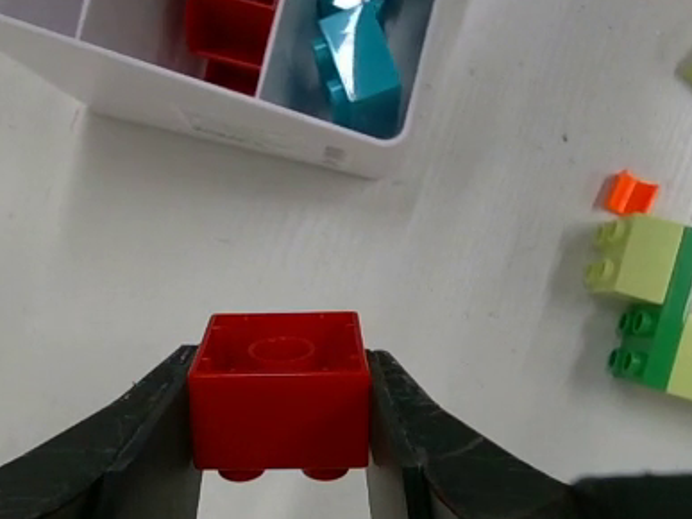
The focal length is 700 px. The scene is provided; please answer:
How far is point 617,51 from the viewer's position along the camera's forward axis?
310 mm

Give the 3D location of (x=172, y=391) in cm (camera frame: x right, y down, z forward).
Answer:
(-2.9, 2.2, 11.5)

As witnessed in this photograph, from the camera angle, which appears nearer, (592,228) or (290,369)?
(290,369)

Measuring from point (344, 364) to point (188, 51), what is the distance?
7.29 inches

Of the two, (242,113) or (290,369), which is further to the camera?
(242,113)

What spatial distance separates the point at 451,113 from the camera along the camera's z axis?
0.309m

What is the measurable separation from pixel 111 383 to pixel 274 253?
93mm

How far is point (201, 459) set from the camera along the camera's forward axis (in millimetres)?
126

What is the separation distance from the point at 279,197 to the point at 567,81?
0.440 feet

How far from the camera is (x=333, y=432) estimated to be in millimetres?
124

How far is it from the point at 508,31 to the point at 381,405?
0.800 feet

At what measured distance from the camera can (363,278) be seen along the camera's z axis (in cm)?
30.5

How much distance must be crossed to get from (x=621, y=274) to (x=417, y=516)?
0.220m

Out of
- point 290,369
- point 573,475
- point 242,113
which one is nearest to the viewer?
point 290,369

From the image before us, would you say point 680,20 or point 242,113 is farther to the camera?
point 680,20

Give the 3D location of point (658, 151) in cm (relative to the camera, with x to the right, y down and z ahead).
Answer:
(13.3, -4.6, 30.6)

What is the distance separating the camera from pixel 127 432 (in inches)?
3.76

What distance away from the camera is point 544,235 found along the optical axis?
305 mm

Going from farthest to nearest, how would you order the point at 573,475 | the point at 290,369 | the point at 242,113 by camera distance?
1. the point at 573,475
2. the point at 242,113
3. the point at 290,369

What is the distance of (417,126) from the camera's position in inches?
12.17

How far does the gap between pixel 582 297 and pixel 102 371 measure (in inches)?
8.31

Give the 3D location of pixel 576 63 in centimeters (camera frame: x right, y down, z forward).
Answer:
(9.9, -8.4, 31.0)

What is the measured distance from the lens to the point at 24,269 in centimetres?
30.8
